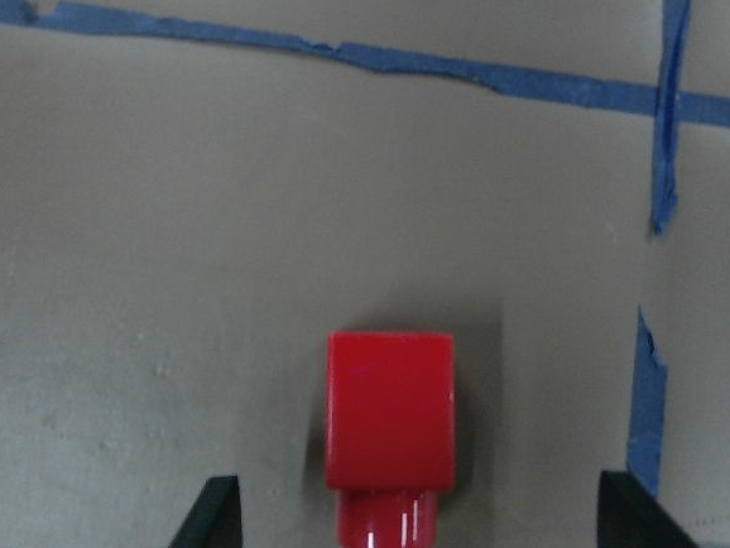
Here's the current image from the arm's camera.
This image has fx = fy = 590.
Along the camera's viewing axis, pixel (109, 476) is seventeen centimetres out.
Measured point to point, pixel (729, 58) and pixel (77, 289) are twenty-two centimetres apart.
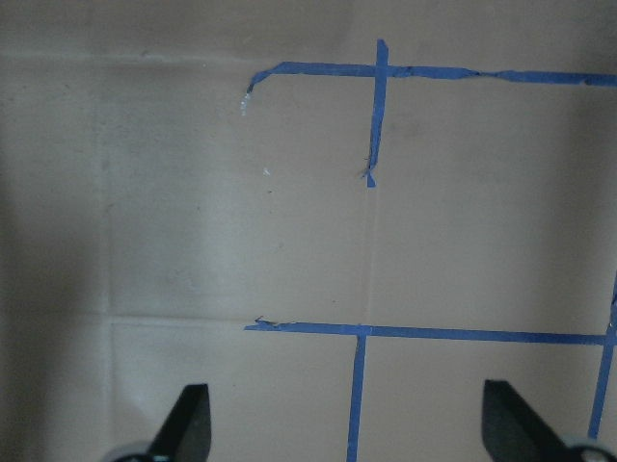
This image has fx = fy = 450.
Along the camera's viewing axis, pixel (60, 399) is forty-five centimetres out.
Measured point to point, pixel (448, 139) and pixel (363, 269) are fourteen centimetres apart.
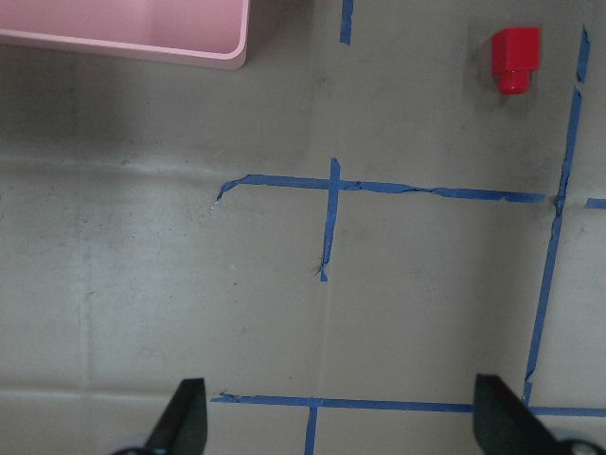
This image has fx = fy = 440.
Along the camera's viewing axis, pixel (308, 224) is forty-five centimetres out.
Measured point to point, pixel (196, 106) and pixel (308, 224) are sixteen centimetres apart.
